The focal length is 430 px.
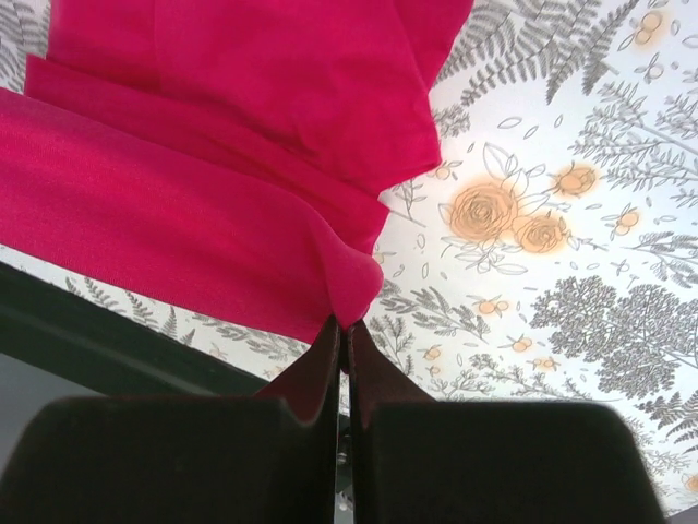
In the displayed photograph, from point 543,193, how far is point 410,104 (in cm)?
10.0

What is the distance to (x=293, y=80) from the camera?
23.1 centimetres

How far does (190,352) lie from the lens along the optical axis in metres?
0.381

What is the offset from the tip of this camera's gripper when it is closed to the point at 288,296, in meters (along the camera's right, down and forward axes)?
(-0.020, -0.009, 0.001)

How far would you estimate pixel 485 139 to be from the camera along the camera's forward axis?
0.810 feet

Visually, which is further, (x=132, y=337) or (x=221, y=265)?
(x=132, y=337)

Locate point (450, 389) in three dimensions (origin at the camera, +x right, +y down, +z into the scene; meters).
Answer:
(0.087, 0.105, 0.368)

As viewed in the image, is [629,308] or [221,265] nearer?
[221,265]

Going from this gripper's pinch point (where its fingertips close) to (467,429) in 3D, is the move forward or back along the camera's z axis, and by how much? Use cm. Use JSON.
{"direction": "back", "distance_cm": 11.7}

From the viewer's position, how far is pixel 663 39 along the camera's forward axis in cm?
21.0

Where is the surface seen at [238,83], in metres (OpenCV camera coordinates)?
(-0.061, -0.101, 0.235)

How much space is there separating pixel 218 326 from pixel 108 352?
0.124m

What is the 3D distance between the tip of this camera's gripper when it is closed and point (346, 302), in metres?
0.010

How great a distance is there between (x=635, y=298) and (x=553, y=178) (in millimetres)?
114

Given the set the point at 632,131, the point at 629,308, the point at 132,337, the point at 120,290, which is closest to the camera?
the point at 632,131

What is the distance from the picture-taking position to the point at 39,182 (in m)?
0.139

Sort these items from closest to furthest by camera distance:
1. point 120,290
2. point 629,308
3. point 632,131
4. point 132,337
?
point 632,131 → point 629,308 → point 120,290 → point 132,337

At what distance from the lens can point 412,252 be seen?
0.970 feet

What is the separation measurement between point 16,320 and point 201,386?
0.177 meters

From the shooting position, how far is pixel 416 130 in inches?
9.50

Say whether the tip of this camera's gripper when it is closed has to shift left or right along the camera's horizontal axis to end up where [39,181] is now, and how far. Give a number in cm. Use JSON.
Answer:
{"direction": "left", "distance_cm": 10.0}

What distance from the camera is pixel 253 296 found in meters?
0.151

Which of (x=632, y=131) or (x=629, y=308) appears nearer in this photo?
(x=632, y=131)

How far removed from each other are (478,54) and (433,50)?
2.4cm

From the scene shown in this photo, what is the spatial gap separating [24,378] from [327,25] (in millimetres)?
459

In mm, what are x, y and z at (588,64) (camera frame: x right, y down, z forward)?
(124, -104, 219)

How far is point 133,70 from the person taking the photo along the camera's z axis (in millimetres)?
239
